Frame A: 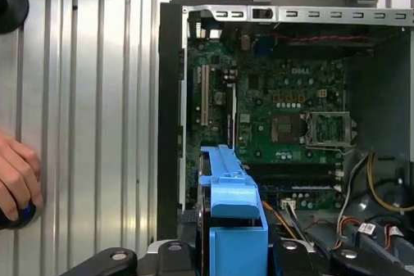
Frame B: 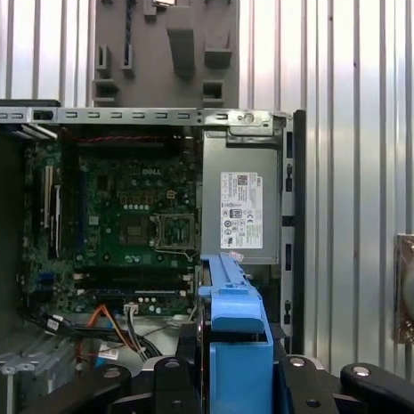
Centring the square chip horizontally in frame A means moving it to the left.
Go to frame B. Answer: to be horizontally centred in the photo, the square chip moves right.
